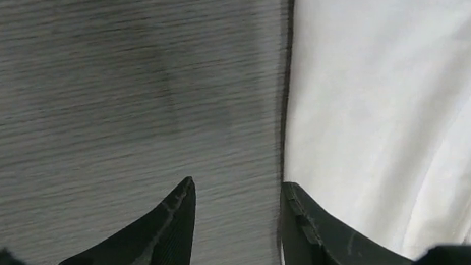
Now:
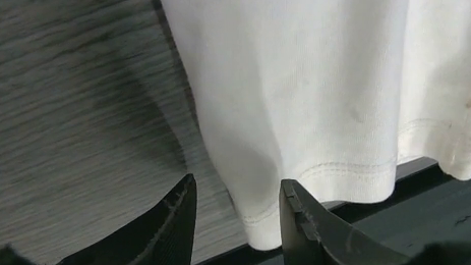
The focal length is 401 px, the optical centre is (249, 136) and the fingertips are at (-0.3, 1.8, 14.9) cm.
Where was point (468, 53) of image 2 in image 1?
[449, 217]
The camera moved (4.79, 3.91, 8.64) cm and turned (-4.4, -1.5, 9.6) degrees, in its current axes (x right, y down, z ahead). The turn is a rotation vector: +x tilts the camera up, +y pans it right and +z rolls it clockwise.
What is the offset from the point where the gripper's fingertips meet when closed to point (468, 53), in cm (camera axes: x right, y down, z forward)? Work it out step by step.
In image 1: (449, 217)
Lens distortion: small
Corrected for the turn = (449, 217) rotated by (4.4, 1.5, -9.6) degrees = (469, 151)
Shift in y = 151 − 53 = 98 px
Pixels from centre = 151 − 136 = 15 px
Depth = (focal length × move down − pixels from centre × move ahead) / shift = (401 × 3.91 − 15 × 8.64) / 98 = (1567.91 − 129.6) / 98 = 1438.31 / 98 = 14.7 cm
Right of the camera = (x − centre x) × depth / focal length = (468 − 249) × 14.7 / 401 = 8.0 cm
Down from the camera = (y − centre y) × depth / focal length = (53 − 136) × 14.7 / 401 = -3.0 cm
Offset = (right, down, depth) − fingertips = (8.0, -3.0, 14.7) − (-0.3, 1.8, 14.9) = (8.3, -4.8, -0.2) cm
Between the fingers? no
